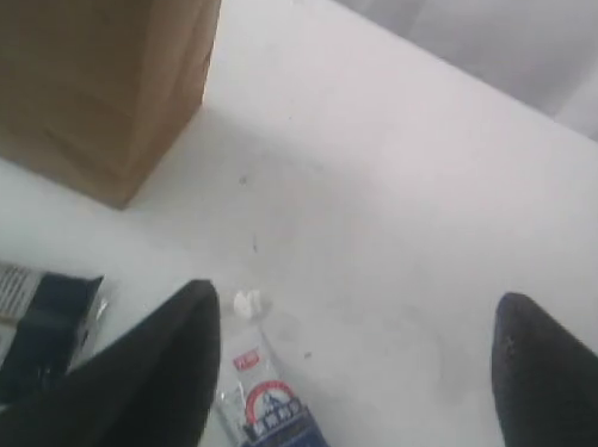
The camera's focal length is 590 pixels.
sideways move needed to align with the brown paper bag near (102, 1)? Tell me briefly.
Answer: From here, 12.6 cm to the left.
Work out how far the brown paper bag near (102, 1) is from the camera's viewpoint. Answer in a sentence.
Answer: The brown paper bag near (102, 1) sits about 29.4 cm away.
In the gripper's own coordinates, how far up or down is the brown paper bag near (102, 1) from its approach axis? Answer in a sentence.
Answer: The up/down offset of the brown paper bag near (102, 1) from the tool axis, in the tool frame, is 4.9 cm up.
